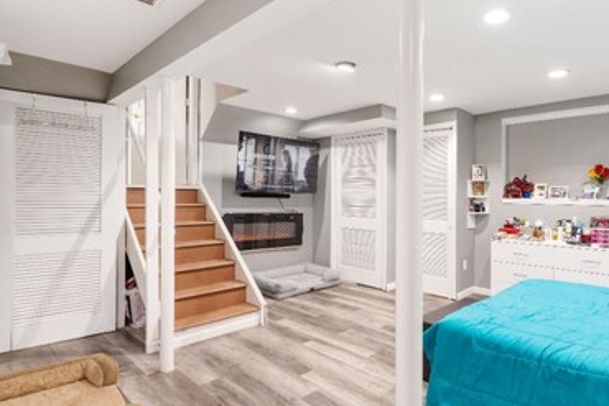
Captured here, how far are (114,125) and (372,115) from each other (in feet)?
9.09

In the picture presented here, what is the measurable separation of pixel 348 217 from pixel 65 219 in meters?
3.43

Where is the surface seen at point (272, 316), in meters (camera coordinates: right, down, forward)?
(-0.29, 1.23, 4.30)

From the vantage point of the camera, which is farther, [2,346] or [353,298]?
[353,298]

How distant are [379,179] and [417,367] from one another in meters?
4.19

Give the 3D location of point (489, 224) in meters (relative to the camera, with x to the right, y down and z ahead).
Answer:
(2.51, 0.28, 4.78)

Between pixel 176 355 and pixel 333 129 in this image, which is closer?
pixel 176 355

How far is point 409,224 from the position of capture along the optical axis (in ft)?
4.23

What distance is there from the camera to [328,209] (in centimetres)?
613

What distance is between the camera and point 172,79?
320 cm

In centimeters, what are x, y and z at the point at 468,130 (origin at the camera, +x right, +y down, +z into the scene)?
(223, -98, 483)

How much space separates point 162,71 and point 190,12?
60 centimetres

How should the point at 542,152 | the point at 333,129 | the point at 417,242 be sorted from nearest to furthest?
the point at 417,242, the point at 542,152, the point at 333,129

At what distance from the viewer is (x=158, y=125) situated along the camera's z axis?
337 centimetres

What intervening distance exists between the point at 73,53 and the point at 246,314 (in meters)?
2.73

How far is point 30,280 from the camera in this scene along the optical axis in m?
3.73

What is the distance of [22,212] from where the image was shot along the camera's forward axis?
12.1 ft

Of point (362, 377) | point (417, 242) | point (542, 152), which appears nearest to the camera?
point (417, 242)

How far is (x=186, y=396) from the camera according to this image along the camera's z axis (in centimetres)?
272

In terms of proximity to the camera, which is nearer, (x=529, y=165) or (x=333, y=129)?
(x=529, y=165)

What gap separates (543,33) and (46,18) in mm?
3350

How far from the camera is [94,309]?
402cm

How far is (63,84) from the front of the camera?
3806mm
